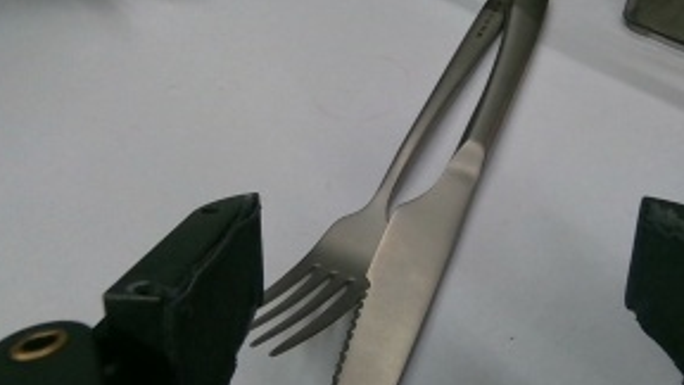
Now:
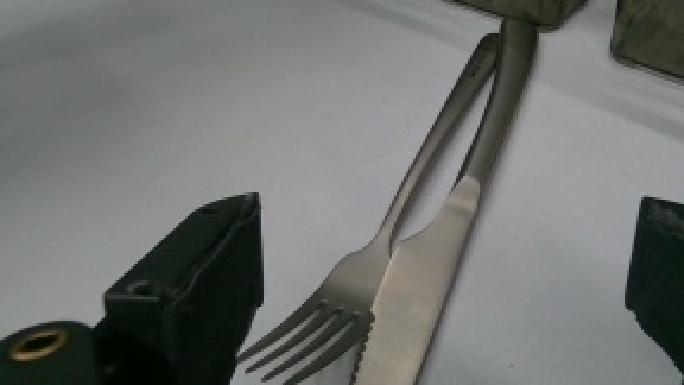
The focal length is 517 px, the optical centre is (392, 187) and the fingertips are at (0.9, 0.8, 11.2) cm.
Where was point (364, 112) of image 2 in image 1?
[363, 70]
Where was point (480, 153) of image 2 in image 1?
[485, 117]
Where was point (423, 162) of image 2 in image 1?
[424, 124]
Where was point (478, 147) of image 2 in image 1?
[482, 111]
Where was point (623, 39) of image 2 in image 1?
[638, 5]
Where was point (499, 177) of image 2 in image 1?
[504, 142]
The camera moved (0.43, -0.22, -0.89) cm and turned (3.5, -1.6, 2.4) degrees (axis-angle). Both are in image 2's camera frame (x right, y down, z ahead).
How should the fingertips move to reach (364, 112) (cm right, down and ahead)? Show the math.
In image 1: (363, 70)
Lens distortion: small, but there's too little parallax to triangulate reliably
Estimated depth ≈ 22.5 cm
Right of the camera = (x - centre x) * depth / focal length = (364 - 392) * 22.5 / 517 = -1.2 cm
Down from the camera = (y - centre y) * depth / focal length = (112 - 187) * 22.5 / 517 = -3.3 cm
Offset = (right, down, depth) - fingertips = (-1.2, -3.3, 22.5) - (0.9, 0.8, 11.2) = (-2.1, -4.1, 11.3) cm
Is that point where the fingertips would close? no
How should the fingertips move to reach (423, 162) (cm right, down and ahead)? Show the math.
In image 1: (424, 124)
Lens distortion: small
With the camera's turn undone = (424, 124) rotated by (-3.5, 1.6, -2.4) degrees = (436, 154)
Shift in x = 436 - 423 = 13 px
Pixels from centre = 436 - 392 = 44 px
Depth = (focal length * move right - pixels from centre * move ahead) / shift = (517 * 0.43 - 44 * (-0.89)) / 13 = (222.31 - (-39.16)) / 13 = 261.47 / 13 = 20.1 cm
Right of the camera = (x - centre x) * depth / focal length = (423 - 392) * 20.1 / 517 = 1.2 cm
Down from the camera = (y - centre y) * depth / focal length = (162 - 187) * 20.1 / 517 = -1.0 cm
Offset = (right, down, depth) - fingertips = (1.2, -1.0, 20.1) - (0.9, 0.8, 11.2) = (0.3, -1.8, 8.9) cm
Is that point where the fingertips would close? no
